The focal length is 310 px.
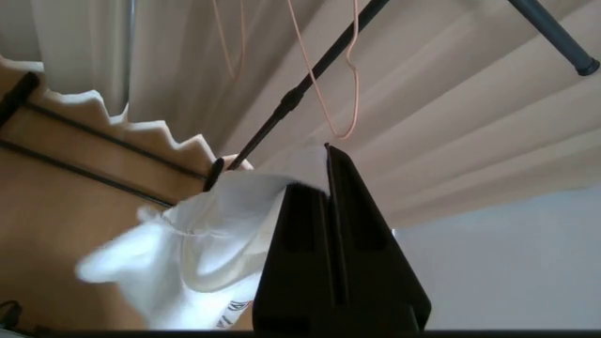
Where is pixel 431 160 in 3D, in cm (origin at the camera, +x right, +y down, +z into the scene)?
(46.2, -3.5, 106.4)

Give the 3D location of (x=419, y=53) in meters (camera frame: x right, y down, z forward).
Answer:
(0.281, -0.274, 0.712)

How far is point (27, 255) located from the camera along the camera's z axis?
0.970 m

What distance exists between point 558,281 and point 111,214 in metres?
1.516

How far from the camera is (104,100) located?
1.167 meters

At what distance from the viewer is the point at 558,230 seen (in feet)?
3.245

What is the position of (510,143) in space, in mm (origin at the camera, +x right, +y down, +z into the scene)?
(628, -80, 902)

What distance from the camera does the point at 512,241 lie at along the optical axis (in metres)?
1.096

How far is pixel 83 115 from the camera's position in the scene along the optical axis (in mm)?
1186

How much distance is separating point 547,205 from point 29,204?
5.773 feet

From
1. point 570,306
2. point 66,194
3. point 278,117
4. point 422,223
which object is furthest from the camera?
point 422,223

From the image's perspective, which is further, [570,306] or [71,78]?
[71,78]

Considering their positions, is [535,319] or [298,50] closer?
[298,50]

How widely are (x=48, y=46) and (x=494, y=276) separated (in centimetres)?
167.9

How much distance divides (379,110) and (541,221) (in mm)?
695

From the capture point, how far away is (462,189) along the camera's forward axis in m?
1.202

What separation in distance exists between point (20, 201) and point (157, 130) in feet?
1.707

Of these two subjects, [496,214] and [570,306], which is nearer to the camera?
[570,306]

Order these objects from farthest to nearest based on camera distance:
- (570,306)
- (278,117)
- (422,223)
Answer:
(422,223) → (570,306) → (278,117)

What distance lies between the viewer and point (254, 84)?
37.05 inches

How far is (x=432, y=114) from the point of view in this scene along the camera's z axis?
862 mm

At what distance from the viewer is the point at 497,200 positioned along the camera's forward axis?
1166 millimetres

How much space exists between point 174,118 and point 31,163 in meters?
0.499
